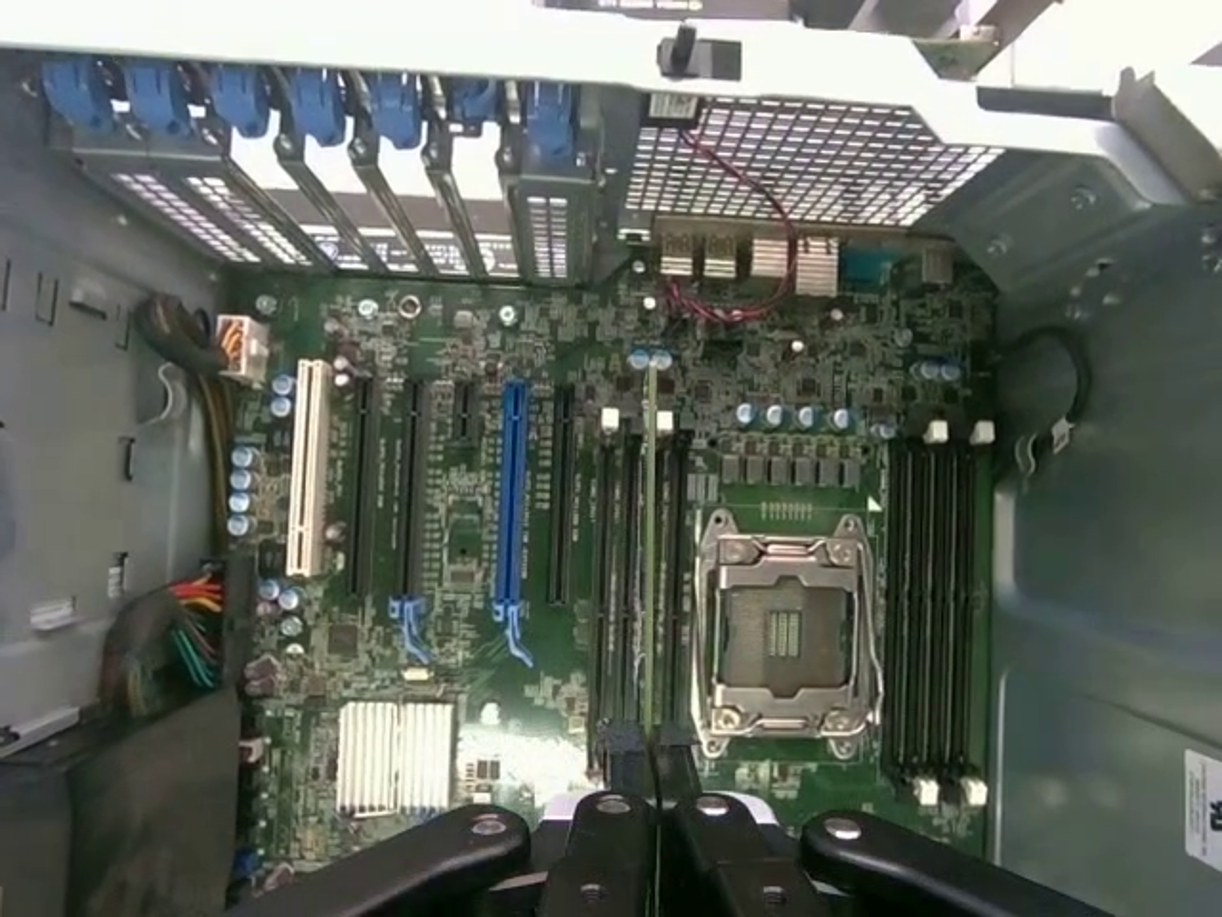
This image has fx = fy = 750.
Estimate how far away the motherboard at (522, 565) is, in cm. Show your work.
Actual size ≈ 30.7 cm
Opposite edges: (261, 573), (989, 551)
Size in the image = √((989 - 261)² + (573 - 551)²) = 728 px
Distance from the camera = focal length × actual size / size in the image = 750 × 30.7 / 728 = 31.6 cm
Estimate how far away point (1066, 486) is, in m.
0.285
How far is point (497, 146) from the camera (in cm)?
21.1
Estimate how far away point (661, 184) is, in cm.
26.1
